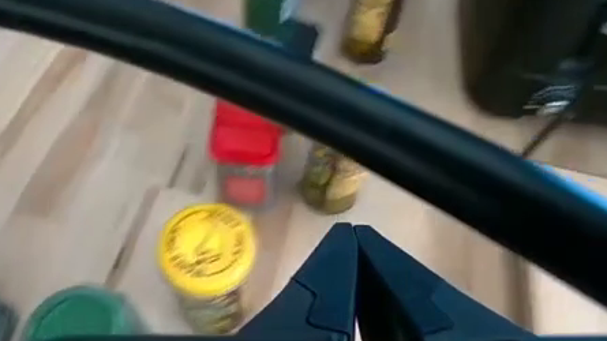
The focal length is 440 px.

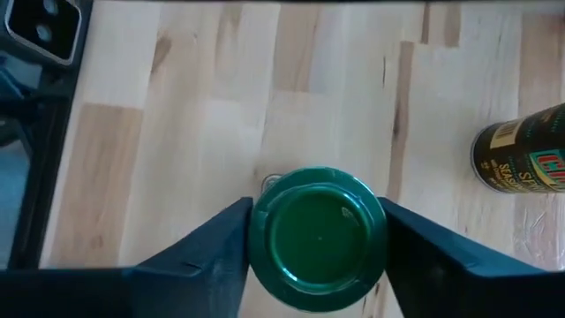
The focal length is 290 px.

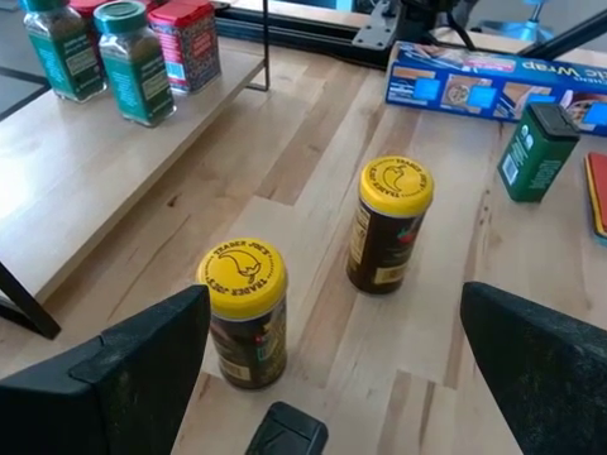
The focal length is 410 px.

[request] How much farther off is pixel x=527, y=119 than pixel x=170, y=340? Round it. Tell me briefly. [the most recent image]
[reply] Around 32 centimeters deeper.
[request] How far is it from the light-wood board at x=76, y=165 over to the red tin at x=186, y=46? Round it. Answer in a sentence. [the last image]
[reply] They're about 17 centimeters apart.
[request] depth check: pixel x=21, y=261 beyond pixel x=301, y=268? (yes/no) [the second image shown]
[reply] yes
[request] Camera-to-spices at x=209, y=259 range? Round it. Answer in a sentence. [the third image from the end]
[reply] The spices at x=209, y=259 sit about 22 centimeters away.
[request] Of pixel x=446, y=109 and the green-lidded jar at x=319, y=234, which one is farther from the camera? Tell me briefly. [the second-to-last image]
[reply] Farther: pixel x=446, y=109
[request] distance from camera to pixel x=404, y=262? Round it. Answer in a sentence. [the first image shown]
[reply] It's 8 centimeters away.
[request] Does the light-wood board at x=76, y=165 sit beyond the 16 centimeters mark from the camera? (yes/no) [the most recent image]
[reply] yes
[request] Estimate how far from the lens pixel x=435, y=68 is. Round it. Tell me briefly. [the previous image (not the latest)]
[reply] Estimated at 20 centimeters.
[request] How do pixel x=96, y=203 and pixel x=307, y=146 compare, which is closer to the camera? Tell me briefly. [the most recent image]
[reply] Looks like pixel x=96, y=203.
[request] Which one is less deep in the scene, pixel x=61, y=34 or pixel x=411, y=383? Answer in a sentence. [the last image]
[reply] Pixel x=411, y=383 is the nearer one.
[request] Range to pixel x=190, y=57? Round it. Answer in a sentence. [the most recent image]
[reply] It's 43 centimeters away.
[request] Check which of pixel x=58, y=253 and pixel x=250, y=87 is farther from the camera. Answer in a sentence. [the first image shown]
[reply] Pixel x=58, y=253 is the more distant one.
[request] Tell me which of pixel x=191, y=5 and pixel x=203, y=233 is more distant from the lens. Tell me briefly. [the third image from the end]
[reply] Pixel x=191, y=5, by depth.
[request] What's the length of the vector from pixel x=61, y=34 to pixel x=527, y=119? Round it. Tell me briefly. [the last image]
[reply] approx 46 centimeters
